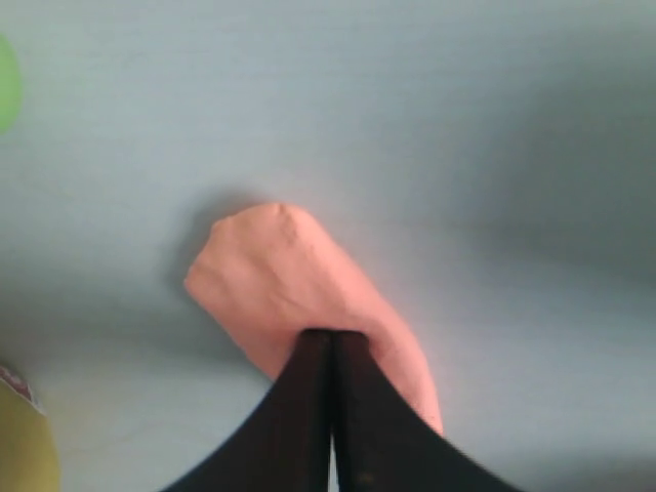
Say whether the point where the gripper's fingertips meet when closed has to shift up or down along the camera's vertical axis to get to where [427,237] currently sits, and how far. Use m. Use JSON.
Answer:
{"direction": "up", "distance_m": 0.031}

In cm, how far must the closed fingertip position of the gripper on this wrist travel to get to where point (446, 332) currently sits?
2.8

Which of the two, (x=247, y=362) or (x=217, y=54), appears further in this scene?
(x=247, y=362)

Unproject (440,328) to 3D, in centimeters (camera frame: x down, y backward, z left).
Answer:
(2.5, -12.1, -2.7)

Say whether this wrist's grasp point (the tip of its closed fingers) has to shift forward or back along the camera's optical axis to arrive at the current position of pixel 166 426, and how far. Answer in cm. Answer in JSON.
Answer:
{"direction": "forward", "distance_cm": 2.3}

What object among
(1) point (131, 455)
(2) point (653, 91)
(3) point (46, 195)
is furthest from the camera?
(1) point (131, 455)

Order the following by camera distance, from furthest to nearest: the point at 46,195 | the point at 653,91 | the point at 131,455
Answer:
the point at 131,455
the point at 46,195
the point at 653,91

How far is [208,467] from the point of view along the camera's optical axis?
0.213 ft

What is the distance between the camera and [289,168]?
0.361 ft

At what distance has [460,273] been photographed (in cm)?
11.5

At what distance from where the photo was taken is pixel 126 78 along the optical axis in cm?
10.6

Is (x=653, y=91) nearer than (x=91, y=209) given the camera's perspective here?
Yes

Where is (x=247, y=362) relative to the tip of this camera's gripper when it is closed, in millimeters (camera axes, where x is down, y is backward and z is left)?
(2, -11, 22)

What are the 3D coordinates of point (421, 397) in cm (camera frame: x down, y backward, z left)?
(4.0, -12.0, -2.2)

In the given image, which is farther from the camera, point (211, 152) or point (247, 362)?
point (247, 362)

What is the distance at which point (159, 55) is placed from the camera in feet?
0.341

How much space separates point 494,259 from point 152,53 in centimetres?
8.5

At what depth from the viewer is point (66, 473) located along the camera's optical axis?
15.5 cm

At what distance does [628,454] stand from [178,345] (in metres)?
0.118

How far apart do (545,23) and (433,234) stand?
4.6 centimetres

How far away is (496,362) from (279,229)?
0.063 m

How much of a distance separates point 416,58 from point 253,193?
0.044 meters

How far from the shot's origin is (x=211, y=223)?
0.117 m

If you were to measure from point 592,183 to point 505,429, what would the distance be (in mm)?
67

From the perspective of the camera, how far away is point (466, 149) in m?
0.104

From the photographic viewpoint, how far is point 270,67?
102 mm

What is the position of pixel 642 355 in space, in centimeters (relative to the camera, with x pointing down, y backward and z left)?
(3.0, -11.8, -7.3)
